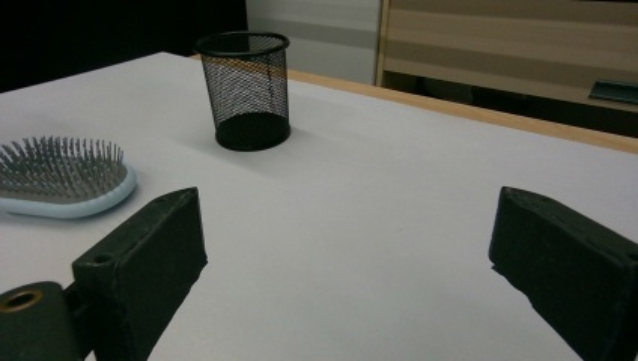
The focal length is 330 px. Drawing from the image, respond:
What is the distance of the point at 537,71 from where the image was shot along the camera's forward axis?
3.920 ft

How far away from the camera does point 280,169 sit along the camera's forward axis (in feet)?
1.005

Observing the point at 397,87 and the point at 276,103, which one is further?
the point at 397,87

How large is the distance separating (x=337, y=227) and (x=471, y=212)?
0.348ft

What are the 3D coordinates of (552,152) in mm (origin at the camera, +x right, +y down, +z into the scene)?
(233, -27, 323)

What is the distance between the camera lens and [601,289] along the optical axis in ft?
0.208

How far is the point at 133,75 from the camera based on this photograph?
536 mm

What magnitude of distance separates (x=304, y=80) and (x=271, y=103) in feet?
0.805

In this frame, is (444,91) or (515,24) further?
(444,91)

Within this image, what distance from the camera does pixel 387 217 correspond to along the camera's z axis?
250mm

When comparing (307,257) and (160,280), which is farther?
(307,257)

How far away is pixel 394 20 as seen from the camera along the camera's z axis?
1.360 m

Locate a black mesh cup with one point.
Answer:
[249, 91]

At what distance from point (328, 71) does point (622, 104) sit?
1.143 metres

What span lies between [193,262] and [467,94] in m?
1.928

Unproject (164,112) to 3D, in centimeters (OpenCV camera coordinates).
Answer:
(-19.6, -8.7, 41.6)

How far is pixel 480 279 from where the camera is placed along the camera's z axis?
202 mm

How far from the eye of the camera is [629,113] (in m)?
1.166
